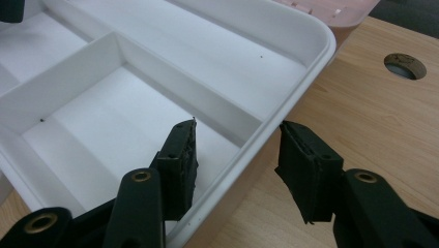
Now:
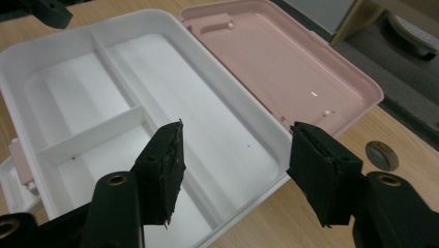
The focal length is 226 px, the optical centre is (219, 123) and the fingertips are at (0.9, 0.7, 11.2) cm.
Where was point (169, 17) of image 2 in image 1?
out of view
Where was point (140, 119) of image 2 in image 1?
[117, 57]
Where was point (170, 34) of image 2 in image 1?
out of view
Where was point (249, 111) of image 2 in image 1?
[251, 18]
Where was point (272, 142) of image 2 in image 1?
[290, 44]
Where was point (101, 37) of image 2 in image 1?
out of view
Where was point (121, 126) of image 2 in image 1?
[92, 69]
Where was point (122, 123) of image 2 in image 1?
[91, 64]
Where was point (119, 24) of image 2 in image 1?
out of view
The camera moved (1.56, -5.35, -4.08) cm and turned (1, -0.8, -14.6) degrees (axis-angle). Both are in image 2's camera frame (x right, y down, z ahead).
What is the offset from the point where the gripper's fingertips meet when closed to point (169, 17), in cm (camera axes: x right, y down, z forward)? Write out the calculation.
Match in image 1: out of view, so can't triangulate
Depth by eye ≈ 23.8 cm
Right of the camera ≈ -5.3 cm
Down from the camera ≈ -11.4 cm
Offset = (right, down, depth) - fingertips = (-5.3, -11.4, 23.8) - (0.9, 0.7, 11.2) = (-6.2, -12.1, 12.6) cm
Between the fingers? no
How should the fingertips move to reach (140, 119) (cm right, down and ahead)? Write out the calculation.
Match in image 1: (117, 57)
Lens distortion: small
With the camera's turn undone = (117, 57) rotated by (-1, 0.8, 14.6) degrees = (140, 39)
Disparity in y = 39 - 119 = -80 px
Pixels from centre = 39 - 123 = -84 px
Depth = (focal length · move down - pixels from centre · move ahead) / disparity = (226 · (-5.35) - (-84) · (-4.08)) / (-80) = (-1209.1 - 342.72) / (-80) = -1551.82 / (-80) = 19.4 cm
Right of the camera = (x - centre x) · depth / focal length = (140 - 219) · 19.4 / 226 = -6.8 cm
Down from the camera = (y - centre y) · depth / focal length = (119 - 123) · 19.4 / 226 = -0.3 cm
Offset = (right, down, depth) - fingertips = (-6.8, -0.3, 19.4) - (0.9, 0.7, 11.2) = (-7.7, -1.0, 8.2) cm
Between the fingers? no
